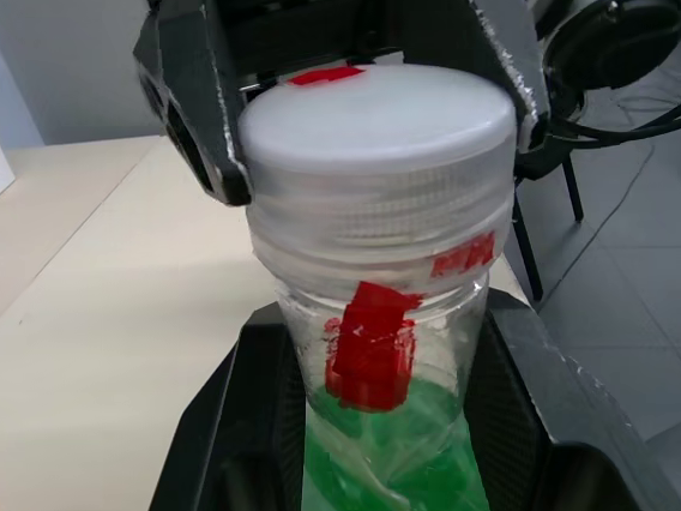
Relative to the camera, the spot at pixel (x=325, y=324) sits at a depth of 6.3 cm.
The spot at pixel (x=305, y=47) lies at roughly 11.3 cm from the camera.
The offset in depth of the spot at pixel (x=36, y=263) relative to the spot at pixel (x=496, y=336) is 35.1 cm.
In this image, the depth of the spot at pixel (x=385, y=397) is roughly 6.8 cm.
Measured from the camera, the spot at pixel (x=594, y=32) is 21.8 cm away.
